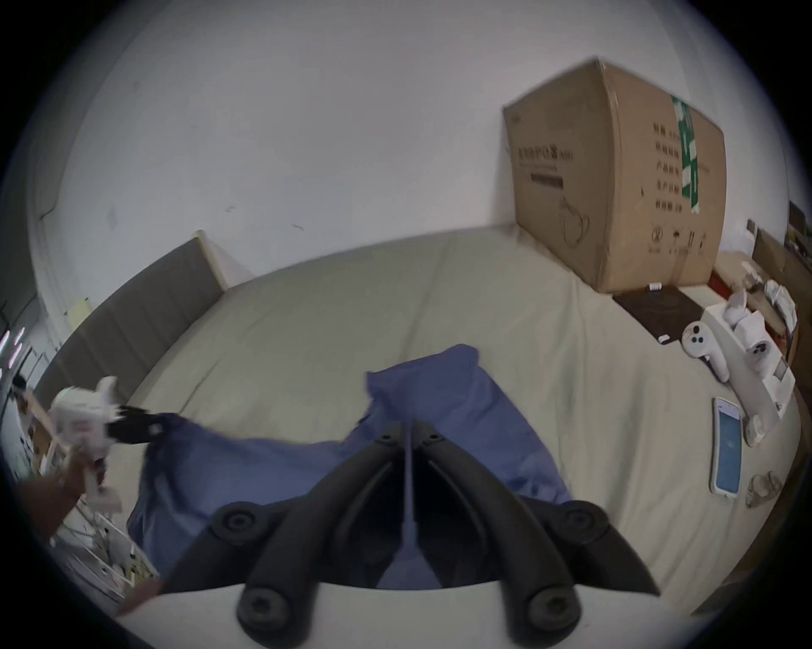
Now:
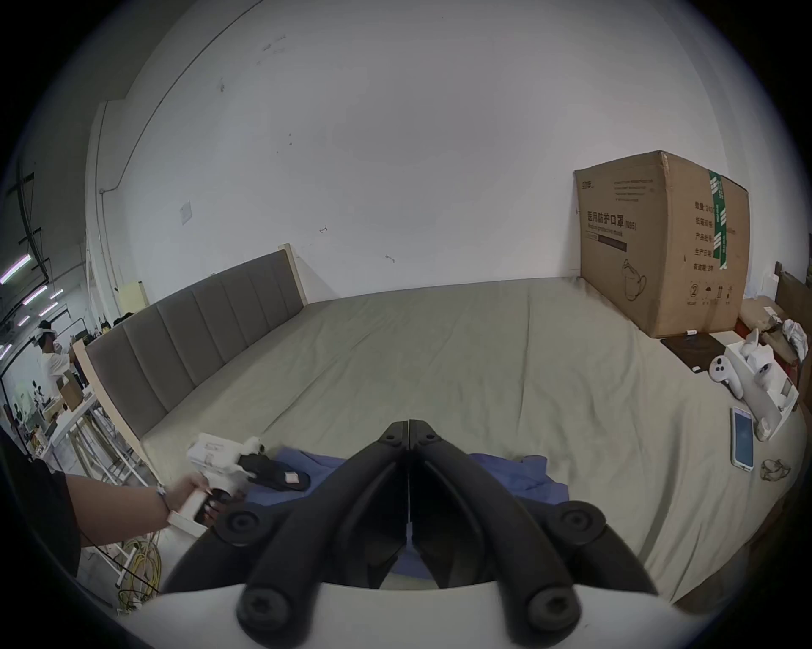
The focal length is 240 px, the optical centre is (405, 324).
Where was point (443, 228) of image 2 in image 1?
[349, 185]
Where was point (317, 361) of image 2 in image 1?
[211, 356]
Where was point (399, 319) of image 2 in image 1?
[296, 294]
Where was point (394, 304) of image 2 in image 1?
[300, 277]
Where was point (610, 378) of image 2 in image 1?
[532, 358]
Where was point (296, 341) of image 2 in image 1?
[204, 335]
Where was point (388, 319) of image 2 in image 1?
[287, 296]
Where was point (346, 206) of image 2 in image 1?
[247, 179]
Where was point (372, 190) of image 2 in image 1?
[271, 157]
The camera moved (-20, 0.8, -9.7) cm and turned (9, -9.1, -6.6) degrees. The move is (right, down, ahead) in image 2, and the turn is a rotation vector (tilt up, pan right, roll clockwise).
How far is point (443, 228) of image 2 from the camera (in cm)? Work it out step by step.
Match in image 1: (349, 185)
Lens distortion: too large to triangulate
Depth by eye ≈ 103.6 cm
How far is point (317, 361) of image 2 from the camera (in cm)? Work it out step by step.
Match in image 1: (211, 356)
Lens distortion: too large to triangulate
Depth by eye ≈ 68.8 cm
